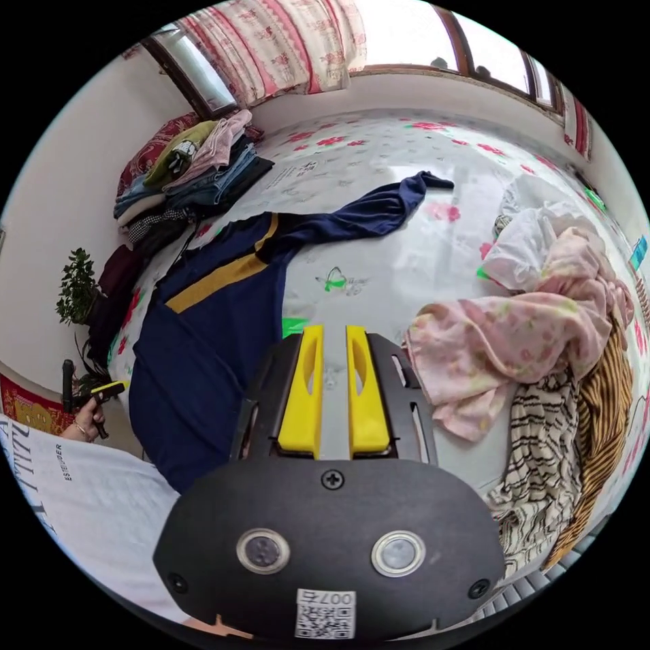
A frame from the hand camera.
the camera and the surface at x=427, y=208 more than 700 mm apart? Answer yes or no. No.
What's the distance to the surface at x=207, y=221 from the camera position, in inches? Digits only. 31.7
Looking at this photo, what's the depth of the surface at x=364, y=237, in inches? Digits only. 17.2
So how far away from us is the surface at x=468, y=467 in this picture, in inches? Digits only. 7.7
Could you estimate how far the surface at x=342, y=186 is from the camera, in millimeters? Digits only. 568
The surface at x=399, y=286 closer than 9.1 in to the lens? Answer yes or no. No.
